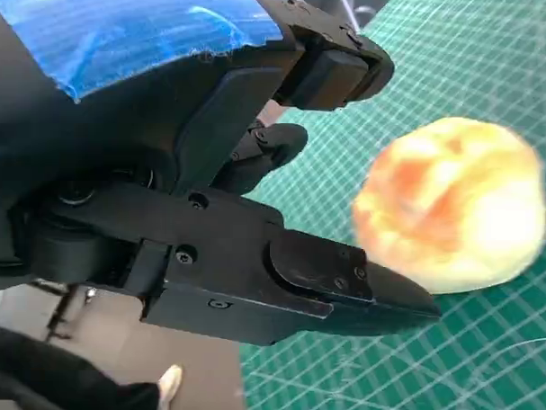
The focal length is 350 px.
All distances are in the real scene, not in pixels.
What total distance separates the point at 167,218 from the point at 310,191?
21.1 cm

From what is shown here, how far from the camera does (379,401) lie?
5.84 inches

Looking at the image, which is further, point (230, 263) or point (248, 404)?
point (248, 404)

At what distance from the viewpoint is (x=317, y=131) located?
1.037 ft

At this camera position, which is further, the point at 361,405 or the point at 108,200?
the point at 361,405

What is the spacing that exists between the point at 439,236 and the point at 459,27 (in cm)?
19.2

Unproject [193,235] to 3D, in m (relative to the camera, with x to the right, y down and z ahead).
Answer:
(-0.015, 0.006, 0.069)

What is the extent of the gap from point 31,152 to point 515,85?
219mm

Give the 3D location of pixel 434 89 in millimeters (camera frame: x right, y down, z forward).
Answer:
(106, -76, 232)

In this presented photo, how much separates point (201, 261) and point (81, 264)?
22 mm

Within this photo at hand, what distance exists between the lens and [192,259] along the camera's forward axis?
0.067 meters

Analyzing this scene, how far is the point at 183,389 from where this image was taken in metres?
1.549

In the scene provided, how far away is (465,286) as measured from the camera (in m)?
0.136

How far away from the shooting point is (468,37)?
0.772 ft

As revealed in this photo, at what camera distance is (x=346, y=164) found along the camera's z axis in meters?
0.258

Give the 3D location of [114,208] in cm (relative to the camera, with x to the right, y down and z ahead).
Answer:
(-2.8, 0.1, 6.3)

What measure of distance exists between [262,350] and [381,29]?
0.301 meters

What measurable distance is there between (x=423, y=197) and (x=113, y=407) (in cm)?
160.1

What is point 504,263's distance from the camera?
127 mm

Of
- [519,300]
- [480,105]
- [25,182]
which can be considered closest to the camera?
[25,182]

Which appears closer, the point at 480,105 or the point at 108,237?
the point at 108,237

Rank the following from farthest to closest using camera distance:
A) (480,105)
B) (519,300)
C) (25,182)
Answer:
(480,105)
(519,300)
(25,182)

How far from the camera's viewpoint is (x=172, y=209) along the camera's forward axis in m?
0.069
